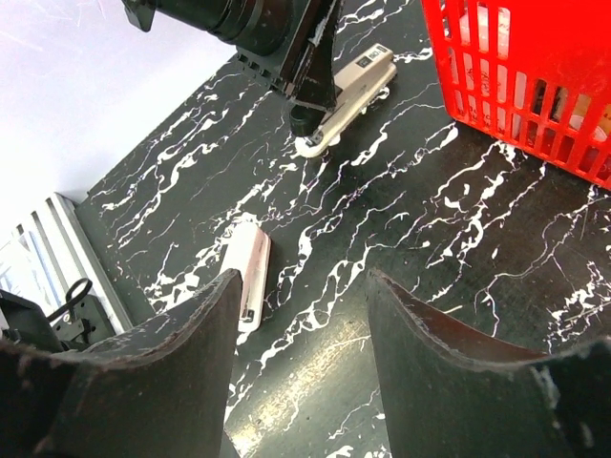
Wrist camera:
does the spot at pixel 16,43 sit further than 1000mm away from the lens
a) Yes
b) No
b
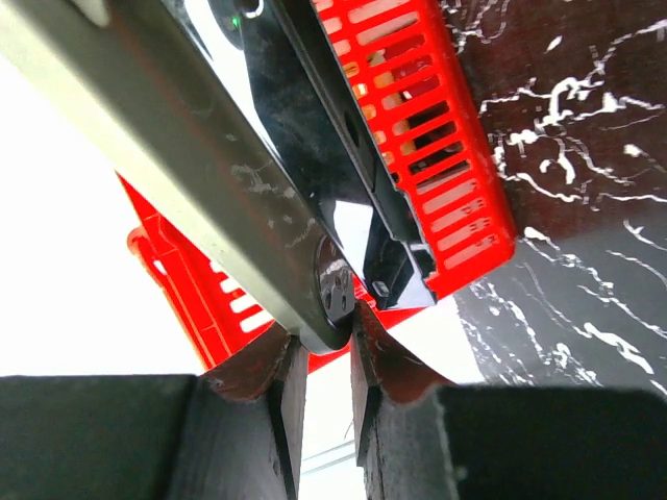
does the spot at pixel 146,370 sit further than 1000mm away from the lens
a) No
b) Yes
a
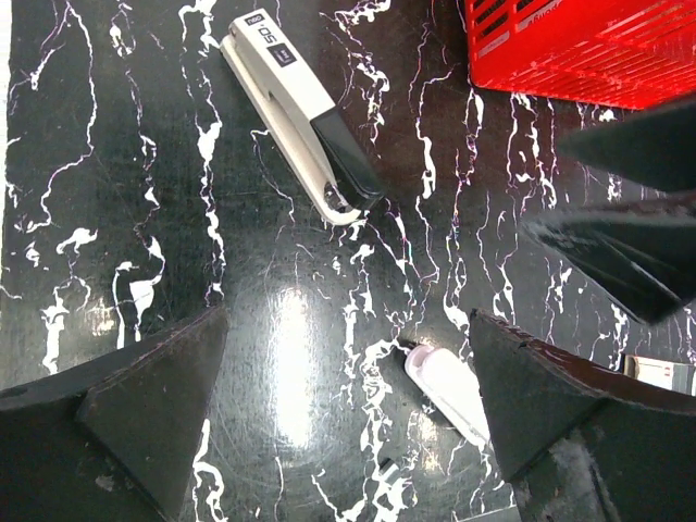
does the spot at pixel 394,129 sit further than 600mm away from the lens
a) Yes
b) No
b
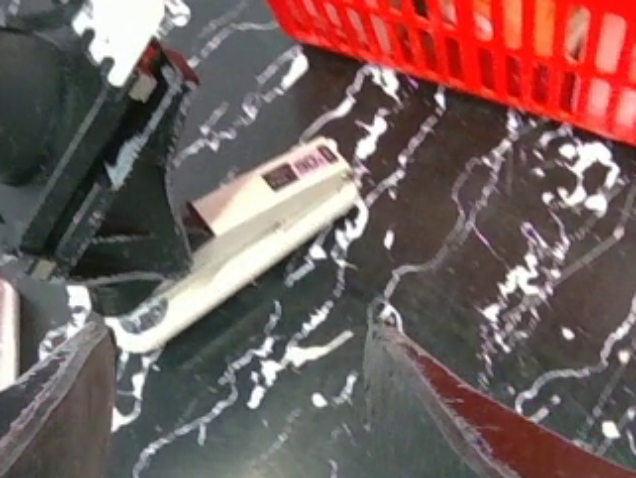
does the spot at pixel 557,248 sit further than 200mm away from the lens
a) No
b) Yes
b
